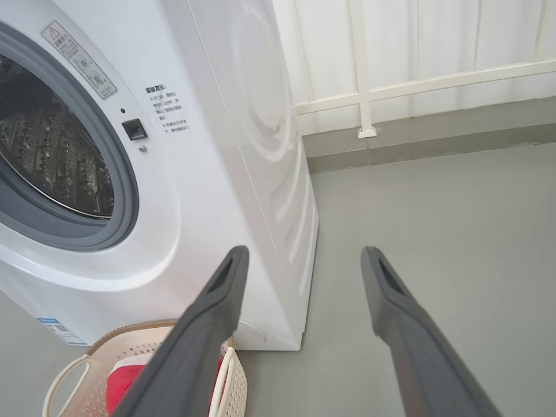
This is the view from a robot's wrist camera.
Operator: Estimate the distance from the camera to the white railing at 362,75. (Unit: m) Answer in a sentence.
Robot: Looking through the camera, the white railing at 362,75 is about 1.004 metres away.
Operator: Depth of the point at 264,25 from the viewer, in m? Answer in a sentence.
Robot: The point at 264,25 has a depth from the camera of 0.504 metres.
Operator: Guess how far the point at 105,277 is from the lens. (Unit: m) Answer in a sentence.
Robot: The camera's distance to the point at 105,277 comes out to 0.512 metres.
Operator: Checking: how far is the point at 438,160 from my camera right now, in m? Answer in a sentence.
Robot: The point at 438,160 is at a depth of 0.972 metres.
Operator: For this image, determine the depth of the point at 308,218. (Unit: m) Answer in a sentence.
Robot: Along the camera's viewing axis, the point at 308,218 is 0.713 metres out.
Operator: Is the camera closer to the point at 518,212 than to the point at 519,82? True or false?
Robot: true
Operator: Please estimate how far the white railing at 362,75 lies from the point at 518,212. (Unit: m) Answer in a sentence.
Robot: A string stretched from the white railing at 362,75 to the point at 518,212 would measure 0.667 metres.
